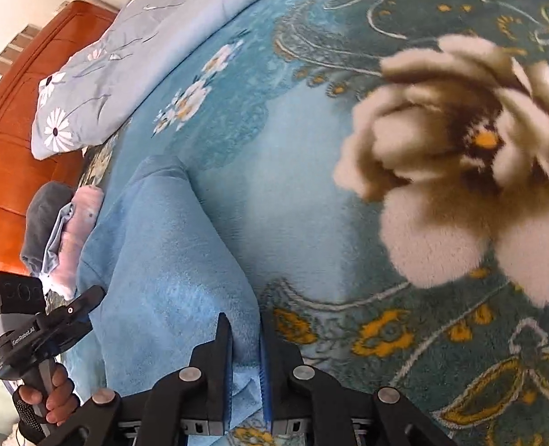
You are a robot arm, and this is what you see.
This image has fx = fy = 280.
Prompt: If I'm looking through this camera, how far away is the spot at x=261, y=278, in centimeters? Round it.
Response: 16 cm

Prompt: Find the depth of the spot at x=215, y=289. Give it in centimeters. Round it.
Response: 13 cm

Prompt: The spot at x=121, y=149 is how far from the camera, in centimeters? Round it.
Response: 57 cm

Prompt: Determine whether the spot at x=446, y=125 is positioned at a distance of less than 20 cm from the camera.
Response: Yes

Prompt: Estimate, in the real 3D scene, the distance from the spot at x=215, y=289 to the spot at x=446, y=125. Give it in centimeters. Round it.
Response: 14 cm

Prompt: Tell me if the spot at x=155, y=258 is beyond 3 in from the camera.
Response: Yes

